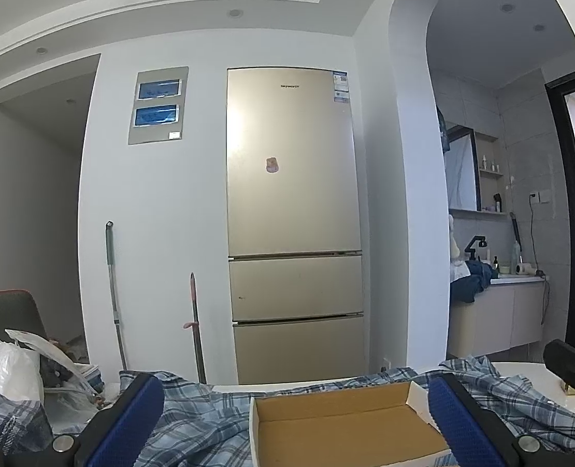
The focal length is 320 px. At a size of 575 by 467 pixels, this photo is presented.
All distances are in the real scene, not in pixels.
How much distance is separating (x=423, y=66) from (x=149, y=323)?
2051mm

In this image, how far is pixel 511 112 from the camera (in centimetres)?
187.8

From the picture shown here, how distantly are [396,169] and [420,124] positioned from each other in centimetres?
27.0

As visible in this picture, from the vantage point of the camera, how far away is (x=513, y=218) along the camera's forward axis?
1.93 m

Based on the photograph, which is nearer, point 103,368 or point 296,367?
point 296,367

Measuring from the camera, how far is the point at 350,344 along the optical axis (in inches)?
47.54

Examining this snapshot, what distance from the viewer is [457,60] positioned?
1.77 m

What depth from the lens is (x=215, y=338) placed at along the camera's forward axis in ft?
5.35

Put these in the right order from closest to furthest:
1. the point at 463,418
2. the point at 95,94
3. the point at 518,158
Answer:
the point at 463,418, the point at 95,94, the point at 518,158

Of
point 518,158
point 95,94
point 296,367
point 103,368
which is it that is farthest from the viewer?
point 518,158

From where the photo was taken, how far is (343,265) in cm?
123.8

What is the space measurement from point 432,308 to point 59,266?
3.53 meters

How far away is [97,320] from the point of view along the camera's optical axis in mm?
1545

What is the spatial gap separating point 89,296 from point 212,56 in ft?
5.32

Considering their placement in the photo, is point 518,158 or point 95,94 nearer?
point 95,94

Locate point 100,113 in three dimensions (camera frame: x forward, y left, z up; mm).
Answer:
(1638, 1148, 793)

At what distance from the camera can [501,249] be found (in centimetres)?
190.0

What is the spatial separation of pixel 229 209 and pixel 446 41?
175.7 centimetres

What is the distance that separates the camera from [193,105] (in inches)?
67.60

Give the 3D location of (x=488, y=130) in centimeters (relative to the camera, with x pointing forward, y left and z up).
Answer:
(197.1, -148.9, 84.3)

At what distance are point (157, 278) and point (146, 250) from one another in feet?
0.54

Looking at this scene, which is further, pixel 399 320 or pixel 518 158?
pixel 518 158

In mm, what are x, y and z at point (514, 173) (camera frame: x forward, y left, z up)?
(1912, -1667, 522)
